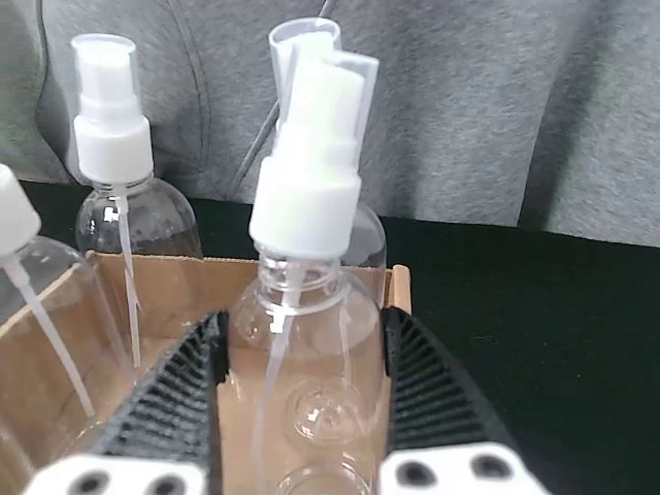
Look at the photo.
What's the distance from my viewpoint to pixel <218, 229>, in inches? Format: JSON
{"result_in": 11.8}

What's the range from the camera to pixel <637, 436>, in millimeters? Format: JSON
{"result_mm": 180}

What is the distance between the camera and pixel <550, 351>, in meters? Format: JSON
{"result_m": 0.213}

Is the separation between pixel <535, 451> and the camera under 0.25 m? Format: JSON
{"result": true}

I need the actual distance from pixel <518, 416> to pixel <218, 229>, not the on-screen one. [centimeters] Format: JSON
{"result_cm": 20.0}

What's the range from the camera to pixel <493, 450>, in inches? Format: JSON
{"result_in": 2.9}

